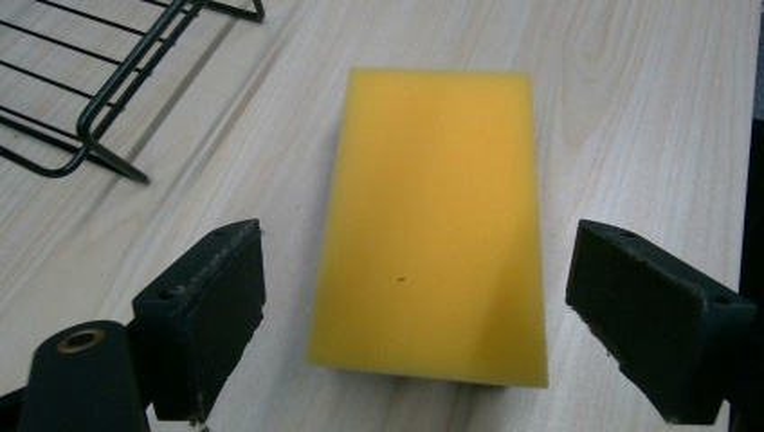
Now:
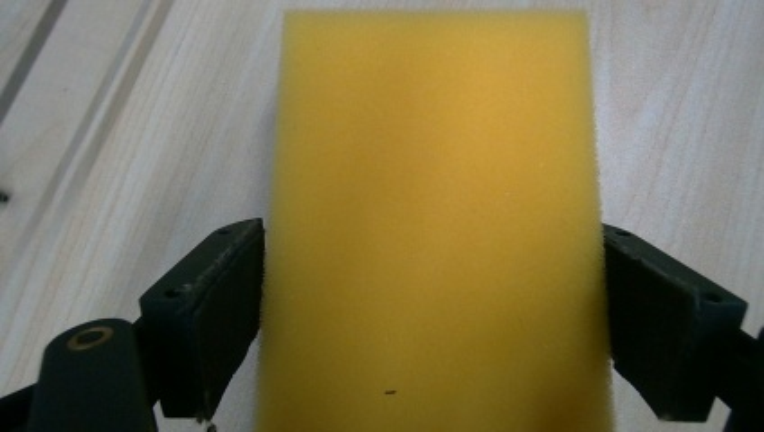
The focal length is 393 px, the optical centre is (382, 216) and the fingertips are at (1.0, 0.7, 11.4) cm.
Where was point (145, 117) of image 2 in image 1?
[245, 136]
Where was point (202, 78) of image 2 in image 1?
[286, 113]
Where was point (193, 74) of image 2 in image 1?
[280, 111]
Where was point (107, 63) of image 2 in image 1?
[224, 103]
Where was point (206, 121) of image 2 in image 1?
[285, 140]
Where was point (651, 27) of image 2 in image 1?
[590, 94]
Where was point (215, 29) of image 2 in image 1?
[297, 85]
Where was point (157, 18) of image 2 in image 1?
[260, 77]
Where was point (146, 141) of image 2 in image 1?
[244, 151]
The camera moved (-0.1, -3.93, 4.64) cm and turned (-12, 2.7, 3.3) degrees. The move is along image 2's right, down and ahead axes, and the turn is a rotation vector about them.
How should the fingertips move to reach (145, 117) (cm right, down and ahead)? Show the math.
In image 1: (245, 136)
Lens distortion: small
Corrected for the turn = (245, 136) rotated by (12, -2.7, -3.3) degrees = (206, 52)
Parallax in y = 52 − 117 = -65 px
Pixels from centre = 52 − 216 = -164 px
Depth = (focal length × move down − pixels from centre × move ahead) ÷ parallax = (393 × (-3.93) − (-164) × 4.64) ÷ (-65) = (-1544.49 − (-760.96)) ÷ (-65) = -783.53 ÷ (-65) = 12.1 cm
Right of the camera = (x − centre x) × depth ÷ focal length = (145 − 382) × 12.1 ÷ 393 = -7.3 cm
Down from the camera = (y − centre y) × depth ÷ focal length = (117 − 216) × 12.1 ÷ 393 = -3.0 cm
From the fingertips = (right, down, depth) − fingertips = (-7.3, -3.0, 12.1) − (1.0, 0.7, 11.4) = (-8.3, -3.7, 0.7) cm
Is that point where the fingertips would close? no
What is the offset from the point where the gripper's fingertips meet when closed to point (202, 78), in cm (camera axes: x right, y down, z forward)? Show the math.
In image 1: (286, 113)
Lens distortion: small
Corrected for the turn = (286, 113) rotated by (12, -2.7, -3.3) degrees = (248, 23)
Parallax in y = 23 − 78 = -55 px
Pixels from centre = 23 − 216 = -193 px
Depth = (focal length × move down − pixels from centre × move ahead) ÷ parallax = (393 × (-3.93) − (-193) × 4.64) ÷ (-55) = (-1544.49 − (-895.52)) ÷ (-55) = -648.97 ÷ (-55) = 11.8 cm
Right of the camera = (x − centre x) × depth ÷ focal length = (202 − 382) × 11.8 ÷ 393 = -5.4 cm
Down from the camera = (y − centre y) × depth ÷ focal length = (78 − 216) × 11.8 ÷ 393 = -4.1 cm
From the fingertips = (right, down, depth) − fingertips = (-5.4, -4.1, 11.8) − (1.0, 0.7, 11.4) = (-6.4, -4.8, 0.4) cm
Is that point where the fingertips would close? no
